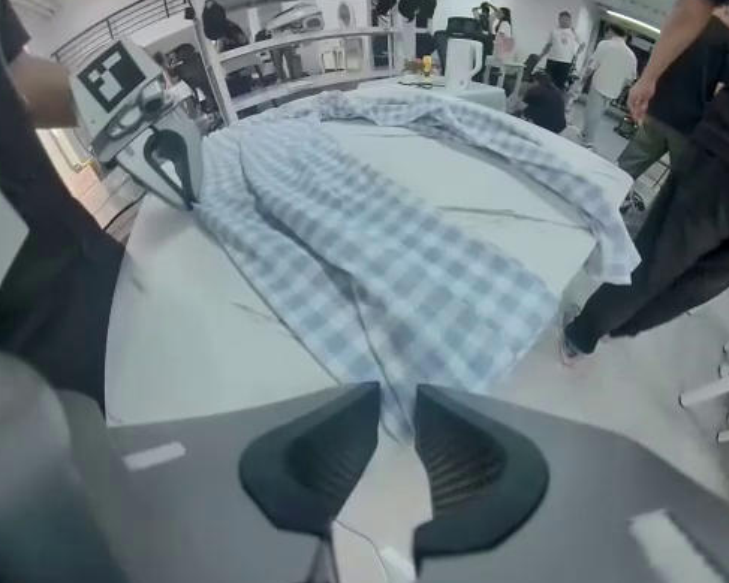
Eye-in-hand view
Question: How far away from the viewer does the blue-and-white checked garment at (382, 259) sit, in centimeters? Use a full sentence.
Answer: The range from the camera to the blue-and-white checked garment at (382, 259) is 16.1 centimeters.

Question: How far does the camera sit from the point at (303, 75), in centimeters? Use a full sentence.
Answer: From the lens, the point at (303, 75) is about 336.6 centimeters away.

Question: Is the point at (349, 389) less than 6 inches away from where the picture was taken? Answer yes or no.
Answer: yes

